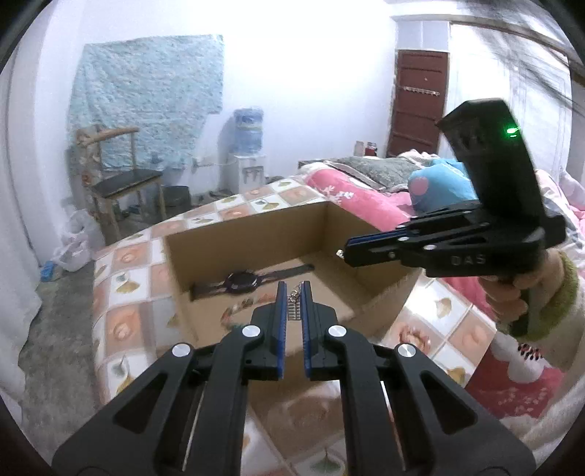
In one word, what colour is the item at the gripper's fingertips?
Silver
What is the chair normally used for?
It is used for sitting on.
What distance is the open cardboard box @ (255, 231) from the camera at? Tell me briefly.
Somewhere near 0.355 metres.
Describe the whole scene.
An open cardboard box with a few small items inside sits on a patterned tiled surface in a white-walled room, with black gripper fingers reaching toward it. On the right, a person's hand holds another black gripper device over the box, near a bed with pink bedding. A chair, a large water bottle and a pale blue cloth are in the background.
the wooden chair @ (120, 179) or the tiled table @ (124, 256) nearer to camera
Answer in a sentence.
The tiled table is closer.
How much distance separates the camera from the dark wristwatch @ (241, 282)? Tell me briefly.
Roughly 0.346 metres.
